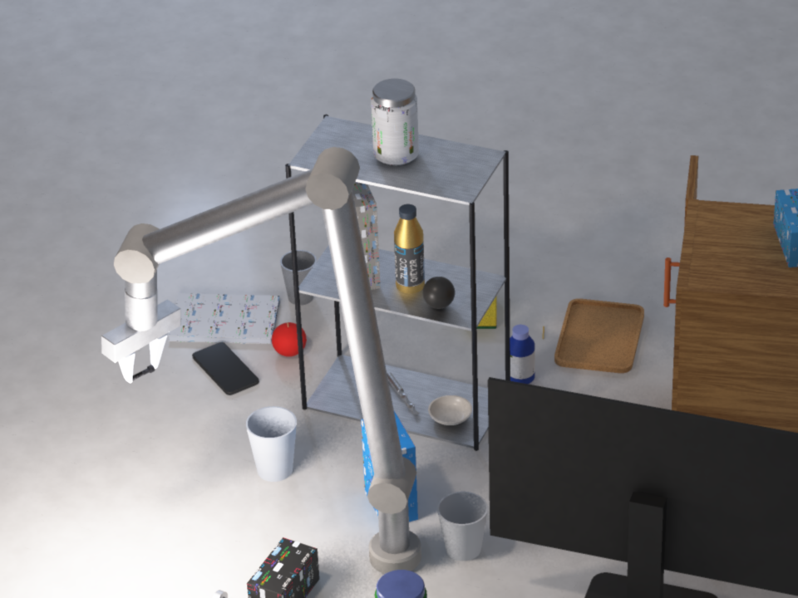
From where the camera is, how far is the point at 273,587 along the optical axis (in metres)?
4.39

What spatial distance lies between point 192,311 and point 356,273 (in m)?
0.99

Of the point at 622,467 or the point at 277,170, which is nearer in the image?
the point at 622,467

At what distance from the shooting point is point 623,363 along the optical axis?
16.203 ft

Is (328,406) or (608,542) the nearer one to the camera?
(608,542)

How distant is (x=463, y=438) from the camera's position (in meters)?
4.78

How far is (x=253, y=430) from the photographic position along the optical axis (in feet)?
15.41

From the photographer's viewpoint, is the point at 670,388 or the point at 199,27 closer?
the point at 670,388

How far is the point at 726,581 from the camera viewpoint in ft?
14.07

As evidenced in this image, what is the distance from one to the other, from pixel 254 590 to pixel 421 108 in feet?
5.13

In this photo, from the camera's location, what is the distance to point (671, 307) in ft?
16.65

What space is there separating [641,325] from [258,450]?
816 mm

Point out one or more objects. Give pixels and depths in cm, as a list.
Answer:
- tray (599,335): 500.7 cm

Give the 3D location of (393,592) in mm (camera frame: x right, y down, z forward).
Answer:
(-9, 474, 4292)

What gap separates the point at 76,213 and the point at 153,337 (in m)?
1.08

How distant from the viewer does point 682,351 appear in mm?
4348

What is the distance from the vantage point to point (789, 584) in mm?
4249

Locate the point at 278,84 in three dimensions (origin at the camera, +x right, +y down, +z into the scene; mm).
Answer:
(-261, -464, 5748)
